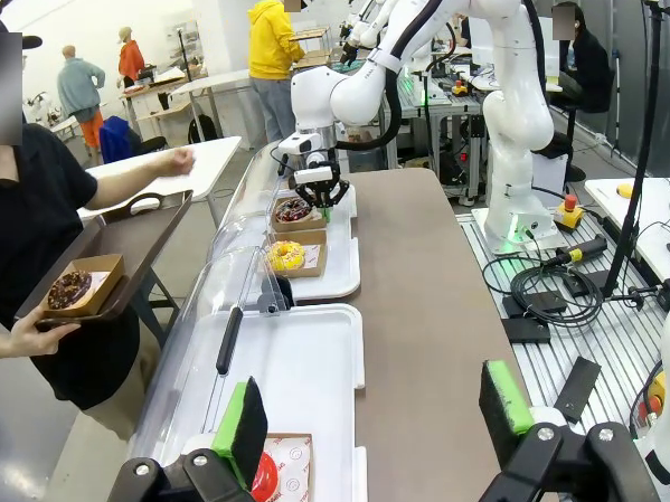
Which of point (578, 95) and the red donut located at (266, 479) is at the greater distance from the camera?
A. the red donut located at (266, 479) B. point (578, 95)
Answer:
B
